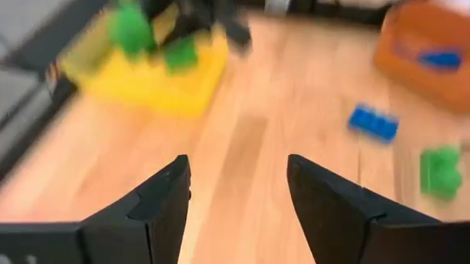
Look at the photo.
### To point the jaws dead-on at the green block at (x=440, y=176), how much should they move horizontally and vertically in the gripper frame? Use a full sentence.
The in-plane displacement from the gripper axis to the green block at (x=440, y=176) amounts to 271 mm to the right and 117 mm down.

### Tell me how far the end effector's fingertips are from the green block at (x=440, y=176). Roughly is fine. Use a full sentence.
The gap from the gripper tips to the green block at (x=440, y=176) is around 348 mm.

